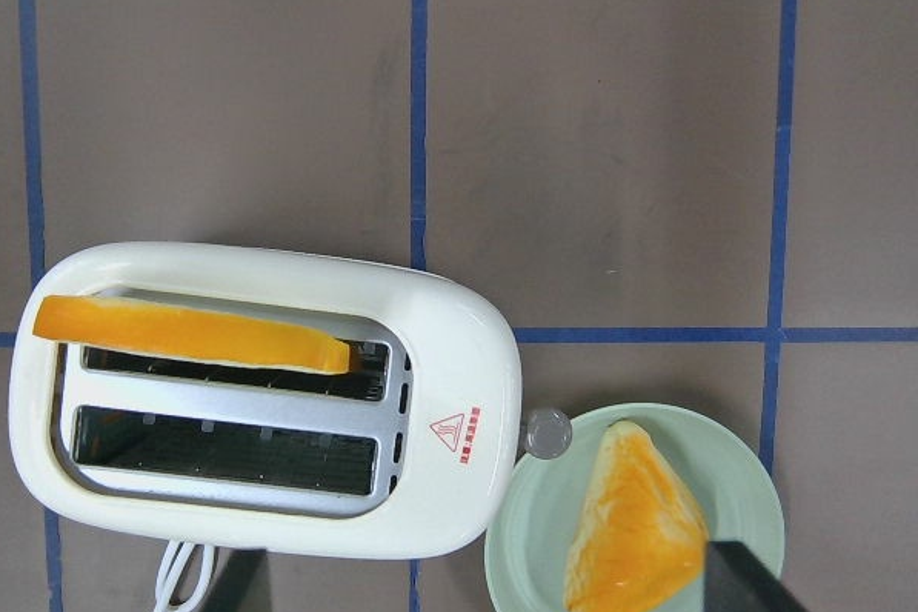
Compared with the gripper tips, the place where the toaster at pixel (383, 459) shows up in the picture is higher.
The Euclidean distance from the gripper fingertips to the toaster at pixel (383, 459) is 15.6 centimetres.
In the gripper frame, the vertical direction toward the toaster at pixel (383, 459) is down.
